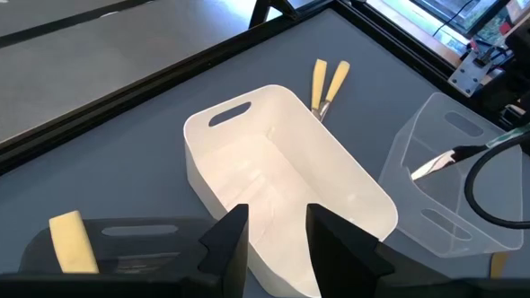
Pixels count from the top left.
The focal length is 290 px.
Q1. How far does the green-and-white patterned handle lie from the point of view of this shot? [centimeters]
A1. 35.7 cm

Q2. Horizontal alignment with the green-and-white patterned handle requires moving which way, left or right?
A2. right

